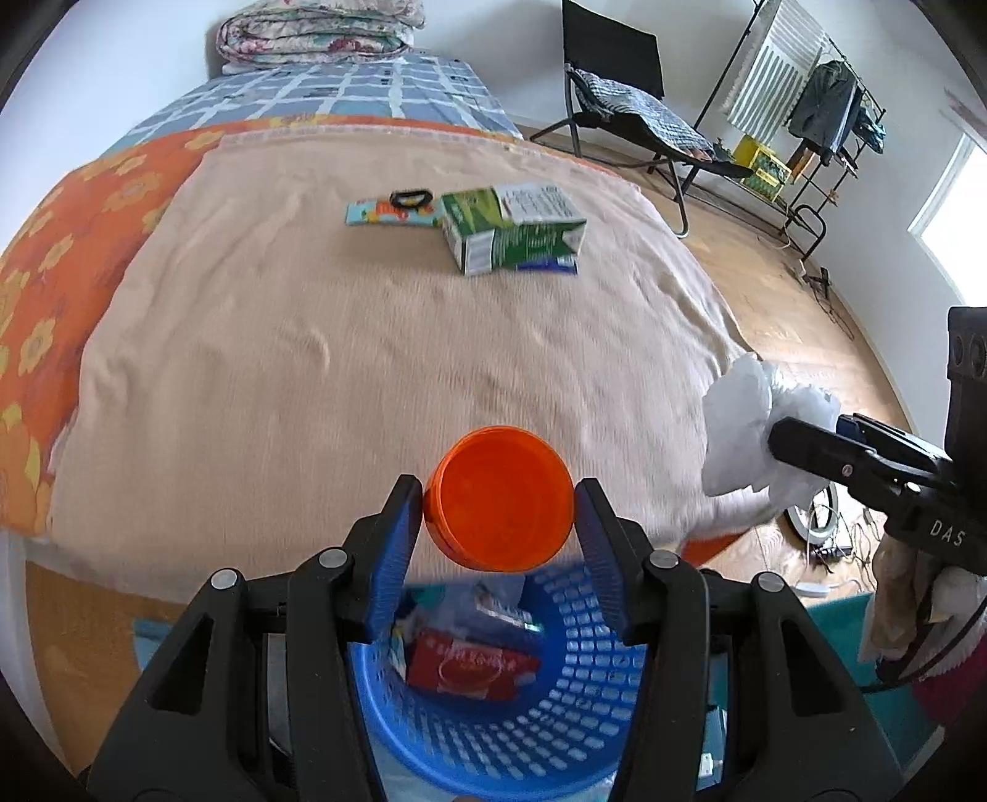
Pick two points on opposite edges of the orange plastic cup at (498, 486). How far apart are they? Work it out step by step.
Actual span ≈ 4.5 cm
Endpoints: (496, 572), (501, 425)
Span in pixels = √((501 − 496)² + (572 − 425)²) = 147 px
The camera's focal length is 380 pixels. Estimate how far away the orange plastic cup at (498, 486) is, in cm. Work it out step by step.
Distance = focal length × actual span ÷ span in pixels = 380 × 4.5 ÷ 147 = 11.6 cm
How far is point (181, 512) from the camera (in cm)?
14.4
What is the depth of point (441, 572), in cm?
18.1
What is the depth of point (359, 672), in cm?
17.4
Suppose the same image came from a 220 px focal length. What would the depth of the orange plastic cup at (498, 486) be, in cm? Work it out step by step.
Distance = focal length × actual span ÷ span in pixels = 220 × 4.5 ÷ 147 = 6.7 cm
